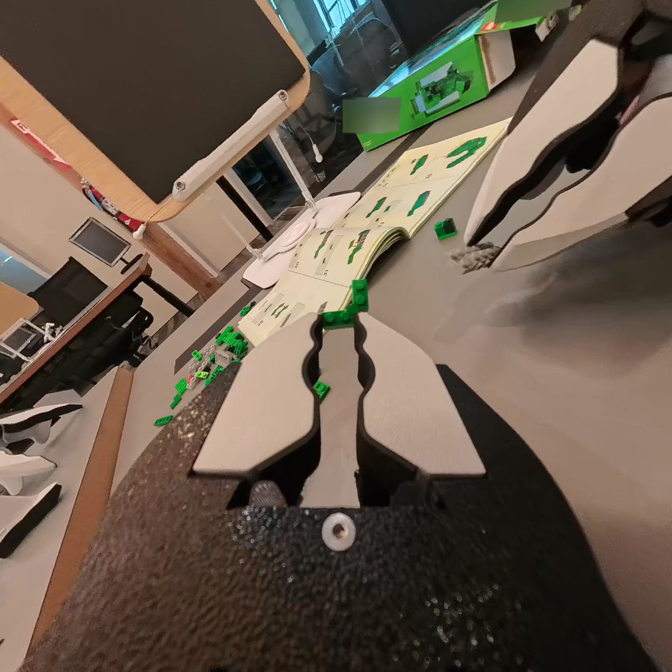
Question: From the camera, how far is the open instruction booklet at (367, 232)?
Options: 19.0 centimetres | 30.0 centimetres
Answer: 30.0 centimetres

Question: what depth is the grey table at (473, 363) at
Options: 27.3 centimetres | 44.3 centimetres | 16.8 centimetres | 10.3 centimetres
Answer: 16.8 centimetres

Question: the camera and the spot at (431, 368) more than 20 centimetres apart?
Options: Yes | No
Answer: No

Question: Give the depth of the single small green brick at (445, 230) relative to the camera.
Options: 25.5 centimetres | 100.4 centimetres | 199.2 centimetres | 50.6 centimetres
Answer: 25.5 centimetres

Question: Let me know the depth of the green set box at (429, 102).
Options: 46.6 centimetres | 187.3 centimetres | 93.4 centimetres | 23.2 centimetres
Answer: 46.6 centimetres

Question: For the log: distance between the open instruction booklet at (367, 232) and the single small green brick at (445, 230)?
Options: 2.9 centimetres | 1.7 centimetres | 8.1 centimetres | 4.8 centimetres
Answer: 8.1 centimetres

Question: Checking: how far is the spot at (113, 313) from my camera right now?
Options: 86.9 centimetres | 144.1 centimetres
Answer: 144.1 centimetres

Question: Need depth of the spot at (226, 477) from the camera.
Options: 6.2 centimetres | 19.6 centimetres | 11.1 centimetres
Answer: 6.2 centimetres

